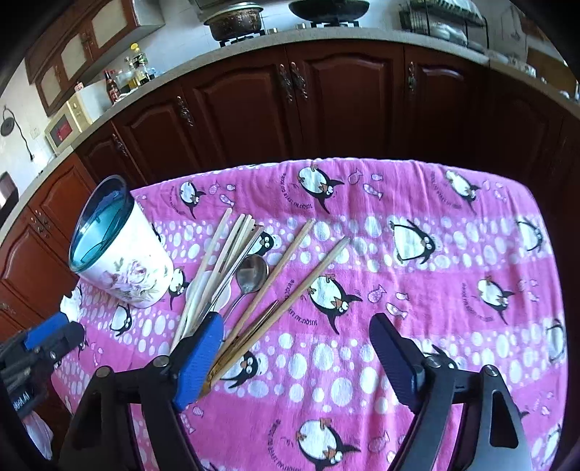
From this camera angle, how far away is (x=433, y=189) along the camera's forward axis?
0.733 ft

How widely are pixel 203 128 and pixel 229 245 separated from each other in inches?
28.63

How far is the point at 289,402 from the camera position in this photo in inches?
6.34

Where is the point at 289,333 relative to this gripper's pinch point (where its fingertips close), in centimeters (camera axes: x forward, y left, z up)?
(7.1, 0.4, -3.4)

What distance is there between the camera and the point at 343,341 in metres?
0.19

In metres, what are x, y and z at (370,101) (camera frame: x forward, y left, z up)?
(0.619, -0.277, 0.555)

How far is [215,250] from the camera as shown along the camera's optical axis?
0.28 meters

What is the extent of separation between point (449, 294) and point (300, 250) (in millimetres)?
173

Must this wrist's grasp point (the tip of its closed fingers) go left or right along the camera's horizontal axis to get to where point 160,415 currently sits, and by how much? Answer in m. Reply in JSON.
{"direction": "left", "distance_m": 0.039}

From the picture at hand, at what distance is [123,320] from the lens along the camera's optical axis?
0.786 ft

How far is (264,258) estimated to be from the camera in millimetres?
259

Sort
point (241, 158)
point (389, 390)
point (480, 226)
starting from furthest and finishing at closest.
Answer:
point (241, 158)
point (480, 226)
point (389, 390)

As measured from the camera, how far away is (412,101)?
1.914ft

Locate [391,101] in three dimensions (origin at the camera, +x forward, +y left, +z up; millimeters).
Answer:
(601, -356, 563)

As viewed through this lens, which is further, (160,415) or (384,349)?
(384,349)

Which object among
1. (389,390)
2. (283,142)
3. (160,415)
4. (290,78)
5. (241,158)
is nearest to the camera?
(160,415)

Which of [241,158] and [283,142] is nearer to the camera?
[283,142]

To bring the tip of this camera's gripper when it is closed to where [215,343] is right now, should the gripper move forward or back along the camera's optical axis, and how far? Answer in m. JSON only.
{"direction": "back", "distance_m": 0.031}

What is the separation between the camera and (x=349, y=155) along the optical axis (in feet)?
2.68

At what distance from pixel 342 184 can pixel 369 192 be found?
34 millimetres

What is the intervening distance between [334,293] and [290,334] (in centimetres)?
5.9

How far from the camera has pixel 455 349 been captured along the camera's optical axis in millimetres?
153

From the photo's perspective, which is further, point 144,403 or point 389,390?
point 389,390

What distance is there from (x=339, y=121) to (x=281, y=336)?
78.2 centimetres

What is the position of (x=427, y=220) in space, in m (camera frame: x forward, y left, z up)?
(0.226, -0.158, 0.044)

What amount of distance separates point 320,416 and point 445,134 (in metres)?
1.01

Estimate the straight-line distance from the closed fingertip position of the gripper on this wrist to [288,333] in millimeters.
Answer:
80
